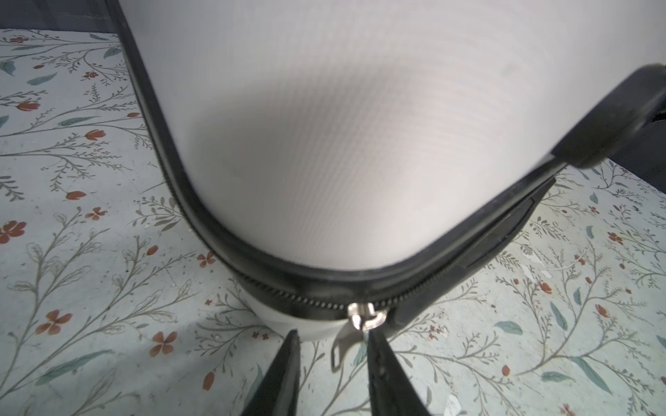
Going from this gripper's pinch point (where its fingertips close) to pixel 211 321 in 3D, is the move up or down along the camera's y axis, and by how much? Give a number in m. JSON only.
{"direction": "down", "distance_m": 0.019}

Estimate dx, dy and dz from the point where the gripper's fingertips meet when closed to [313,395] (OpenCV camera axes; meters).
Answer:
(-0.012, 0.057, 0.049)

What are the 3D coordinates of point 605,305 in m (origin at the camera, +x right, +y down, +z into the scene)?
(0.274, 0.092, 0.234)

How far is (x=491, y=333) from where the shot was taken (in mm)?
191

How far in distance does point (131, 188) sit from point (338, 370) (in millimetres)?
217

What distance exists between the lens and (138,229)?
0.181 m

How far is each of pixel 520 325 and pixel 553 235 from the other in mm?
149

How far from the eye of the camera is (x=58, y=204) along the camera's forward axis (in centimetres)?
17.9

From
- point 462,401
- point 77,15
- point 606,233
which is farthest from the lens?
point 77,15

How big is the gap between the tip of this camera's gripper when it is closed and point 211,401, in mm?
93

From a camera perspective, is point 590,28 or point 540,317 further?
point 540,317

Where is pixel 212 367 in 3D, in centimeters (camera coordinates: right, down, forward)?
(-7.3, 9.0, 14.1)

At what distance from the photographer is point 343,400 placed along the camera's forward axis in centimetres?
14.5

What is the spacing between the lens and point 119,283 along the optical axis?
156 millimetres

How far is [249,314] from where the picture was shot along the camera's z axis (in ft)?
0.533

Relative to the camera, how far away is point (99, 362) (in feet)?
0.430

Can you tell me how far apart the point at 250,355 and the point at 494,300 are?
0.208 metres

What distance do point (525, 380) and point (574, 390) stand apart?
41 mm

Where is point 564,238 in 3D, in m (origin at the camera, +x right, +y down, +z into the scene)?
(0.283, 0.035, 0.286)

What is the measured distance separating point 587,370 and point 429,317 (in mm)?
136

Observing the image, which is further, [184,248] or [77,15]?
[77,15]

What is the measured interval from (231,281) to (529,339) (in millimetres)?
247

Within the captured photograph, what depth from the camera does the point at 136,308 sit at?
0.150m

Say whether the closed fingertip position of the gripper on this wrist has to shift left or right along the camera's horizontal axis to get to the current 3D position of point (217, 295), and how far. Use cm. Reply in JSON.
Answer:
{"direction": "left", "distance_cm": 8.1}

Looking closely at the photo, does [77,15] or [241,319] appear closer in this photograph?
[241,319]

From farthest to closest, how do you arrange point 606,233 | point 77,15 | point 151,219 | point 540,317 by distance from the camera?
point 77,15 > point 606,233 > point 540,317 > point 151,219

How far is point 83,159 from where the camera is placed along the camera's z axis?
8.19 inches
